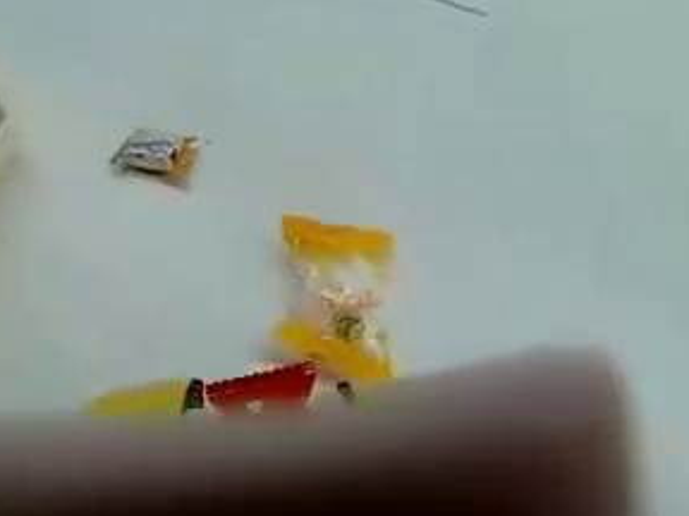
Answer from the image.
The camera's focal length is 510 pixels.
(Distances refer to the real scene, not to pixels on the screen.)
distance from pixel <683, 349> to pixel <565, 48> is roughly 8.3 inches
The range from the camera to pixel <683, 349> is 8.7 inches.
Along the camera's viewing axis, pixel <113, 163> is 9.1 inches out.
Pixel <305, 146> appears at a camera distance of 9.9 inches.
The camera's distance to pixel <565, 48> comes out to 12.0 inches.
